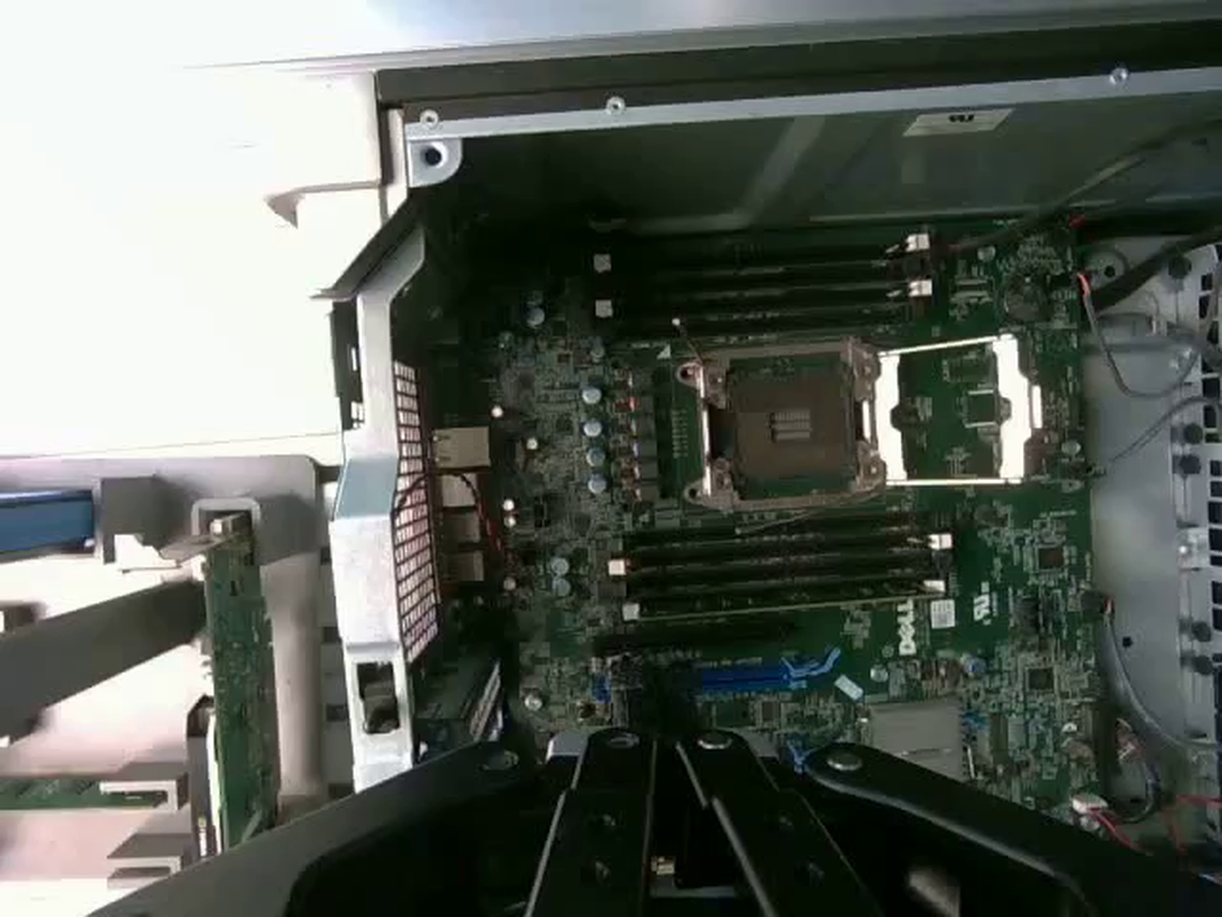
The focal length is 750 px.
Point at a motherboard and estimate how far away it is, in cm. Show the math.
Location: (760, 476)
Opposite edges: (758, 234), (758, 730)
Size in pixels = 730 - 234 = 496 px
Real size ~ 23.3 cm
Distance from the camera = focal length * real size / size in pixels = 750 * 23.3 / 496 = 35.2 cm
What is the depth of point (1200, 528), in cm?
36.7
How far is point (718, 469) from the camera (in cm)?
34.8
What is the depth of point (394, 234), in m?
0.21
